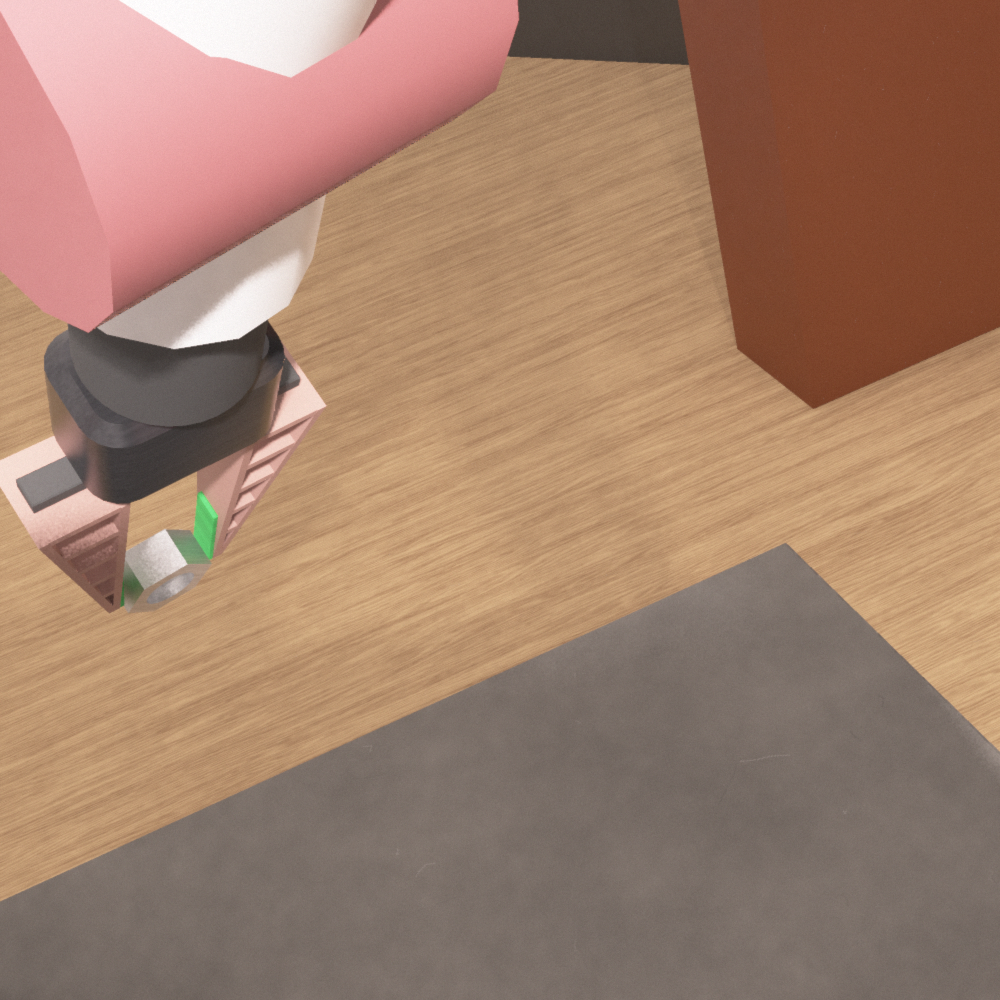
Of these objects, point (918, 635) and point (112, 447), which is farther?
point (918, 635)

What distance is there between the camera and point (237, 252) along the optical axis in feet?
0.87

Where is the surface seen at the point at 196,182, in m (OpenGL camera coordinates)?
(-0.050, 0.052, -0.213)

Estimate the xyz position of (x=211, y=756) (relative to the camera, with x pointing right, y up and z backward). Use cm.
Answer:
(-37.8, -33.6, -169.2)

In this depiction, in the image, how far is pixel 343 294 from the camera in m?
2.73

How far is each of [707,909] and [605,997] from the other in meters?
0.05

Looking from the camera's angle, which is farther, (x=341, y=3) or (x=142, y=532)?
(x=142, y=532)

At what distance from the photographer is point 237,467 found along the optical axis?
42.8 centimetres

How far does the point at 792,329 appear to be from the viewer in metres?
1.92

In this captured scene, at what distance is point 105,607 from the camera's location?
0.48 metres

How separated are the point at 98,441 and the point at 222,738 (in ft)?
4.70

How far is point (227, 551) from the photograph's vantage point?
6.780 ft

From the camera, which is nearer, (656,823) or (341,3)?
(341,3)

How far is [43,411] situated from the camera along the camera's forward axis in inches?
104.27

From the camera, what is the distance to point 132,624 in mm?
1973

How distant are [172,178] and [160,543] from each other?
0.996 ft

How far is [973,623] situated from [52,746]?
1.23 metres

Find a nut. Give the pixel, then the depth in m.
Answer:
(162, 569), 0.492 m
